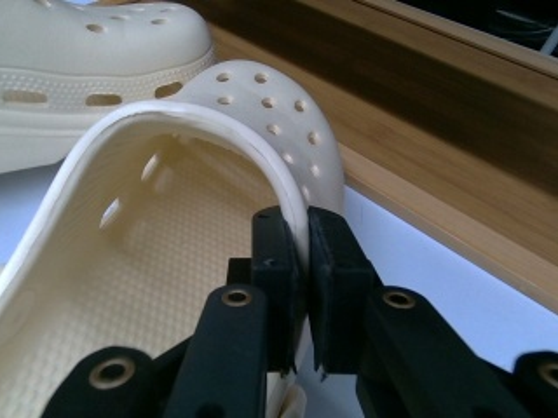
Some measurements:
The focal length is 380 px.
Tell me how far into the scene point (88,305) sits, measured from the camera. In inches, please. about 5.8 in
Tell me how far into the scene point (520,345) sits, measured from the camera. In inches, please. about 7.4 in
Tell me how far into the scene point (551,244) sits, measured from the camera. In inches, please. about 8.6 in
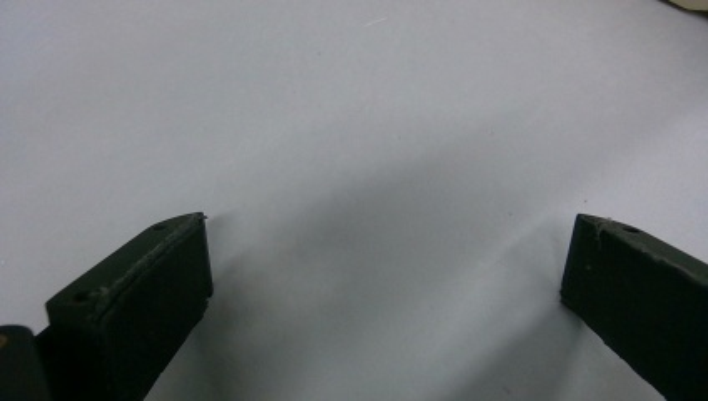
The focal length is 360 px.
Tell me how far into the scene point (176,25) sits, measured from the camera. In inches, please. about 6.0 in
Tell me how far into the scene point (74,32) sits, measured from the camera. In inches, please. about 6.0 in
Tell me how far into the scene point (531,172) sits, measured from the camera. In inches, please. about 4.7 in
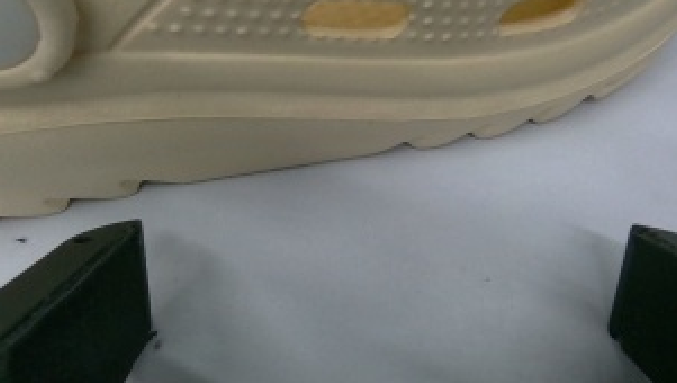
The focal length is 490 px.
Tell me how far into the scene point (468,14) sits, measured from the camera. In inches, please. about 3.5 in
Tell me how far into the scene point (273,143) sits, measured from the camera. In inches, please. about 4.0 in
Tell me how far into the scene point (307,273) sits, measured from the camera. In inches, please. about 4.1 in
